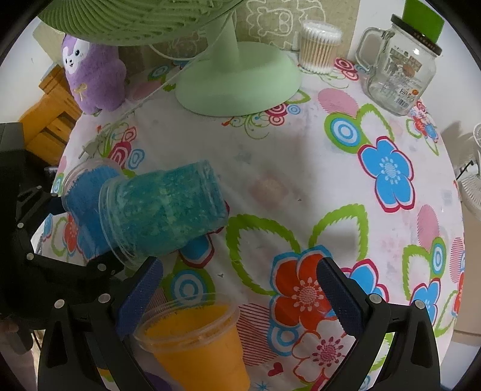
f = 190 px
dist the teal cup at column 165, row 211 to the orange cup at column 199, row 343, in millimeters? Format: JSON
{"result_mm": 81}
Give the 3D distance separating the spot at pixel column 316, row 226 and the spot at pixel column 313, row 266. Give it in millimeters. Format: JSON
{"result_mm": 35}
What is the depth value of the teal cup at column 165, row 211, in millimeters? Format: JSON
{"result_mm": 109}
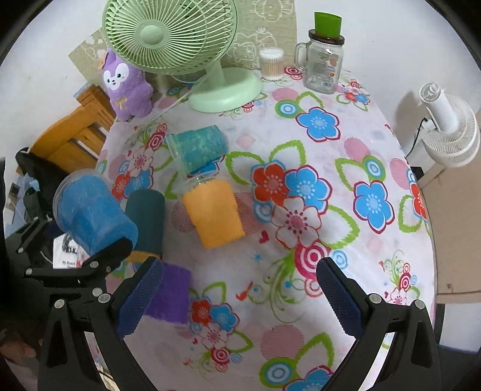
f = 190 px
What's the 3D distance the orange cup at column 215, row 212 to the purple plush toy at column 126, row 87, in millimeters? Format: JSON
{"result_mm": 394}
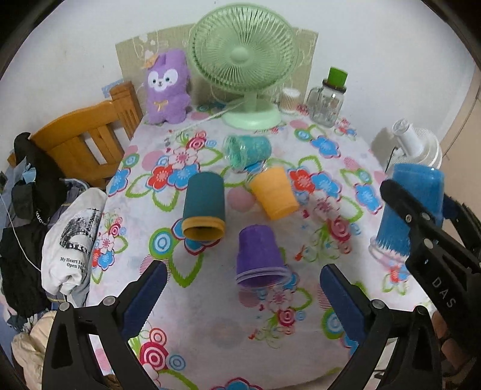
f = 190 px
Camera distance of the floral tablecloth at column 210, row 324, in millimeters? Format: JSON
{"result_mm": 230}
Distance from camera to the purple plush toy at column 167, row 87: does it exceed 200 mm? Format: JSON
{"result": true}
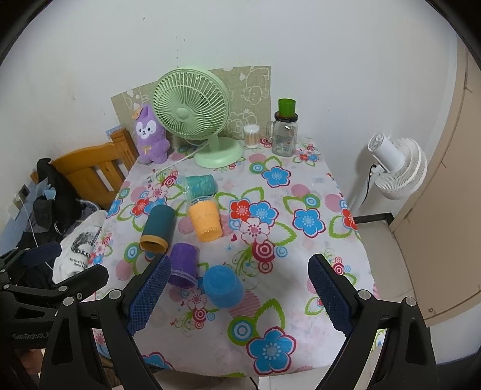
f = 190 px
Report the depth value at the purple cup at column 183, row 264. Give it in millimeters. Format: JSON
{"result_mm": 312}
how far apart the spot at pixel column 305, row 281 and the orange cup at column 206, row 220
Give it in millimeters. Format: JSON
{"result_mm": 238}
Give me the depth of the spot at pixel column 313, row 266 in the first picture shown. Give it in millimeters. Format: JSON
{"result_mm": 140}
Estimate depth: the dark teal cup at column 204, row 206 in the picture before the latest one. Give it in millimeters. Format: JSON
{"result_mm": 267}
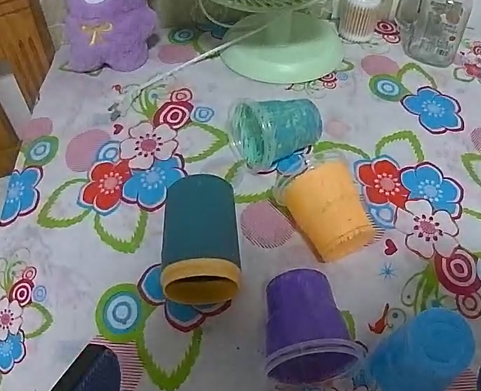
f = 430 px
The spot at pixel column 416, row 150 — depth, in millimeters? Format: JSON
{"result_mm": 477}
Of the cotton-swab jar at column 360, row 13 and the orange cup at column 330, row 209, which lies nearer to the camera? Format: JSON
{"result": "orange cup"}
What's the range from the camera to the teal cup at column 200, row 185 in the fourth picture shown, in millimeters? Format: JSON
{"result_mm": 457}
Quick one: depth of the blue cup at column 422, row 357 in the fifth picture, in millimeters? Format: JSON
{"result_mm": 257}
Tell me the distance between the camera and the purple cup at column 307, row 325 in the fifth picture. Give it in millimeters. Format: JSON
{"result_mm": 289}
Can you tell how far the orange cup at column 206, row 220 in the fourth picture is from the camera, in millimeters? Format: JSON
{"result_mm": 379}
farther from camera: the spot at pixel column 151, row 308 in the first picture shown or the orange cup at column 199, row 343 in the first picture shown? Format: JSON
{"result": "spot at pixel column 151, row 308 in the first picture shown"}
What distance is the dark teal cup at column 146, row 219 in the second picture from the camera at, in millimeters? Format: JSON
{"result_mm": 235}
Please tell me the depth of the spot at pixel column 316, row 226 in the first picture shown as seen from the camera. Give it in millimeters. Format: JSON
{"result_mm": 149}
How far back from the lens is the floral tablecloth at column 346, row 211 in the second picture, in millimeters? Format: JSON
{"result_mm": 236}
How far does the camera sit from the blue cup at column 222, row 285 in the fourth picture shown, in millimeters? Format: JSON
{"result_mm": 265}
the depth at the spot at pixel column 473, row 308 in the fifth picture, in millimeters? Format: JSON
{"result_mm": 352}
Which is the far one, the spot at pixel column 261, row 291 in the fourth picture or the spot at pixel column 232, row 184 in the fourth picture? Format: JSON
{"result": "spot at pixel column 232, row 184 in the fourth picture"}
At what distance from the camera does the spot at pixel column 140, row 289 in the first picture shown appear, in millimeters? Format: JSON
{"result_mm": 79}
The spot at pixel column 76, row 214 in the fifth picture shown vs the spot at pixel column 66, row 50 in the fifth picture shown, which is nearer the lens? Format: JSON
{"result": "spot at pixel column 76, row 214 in the fifth picture shown"}
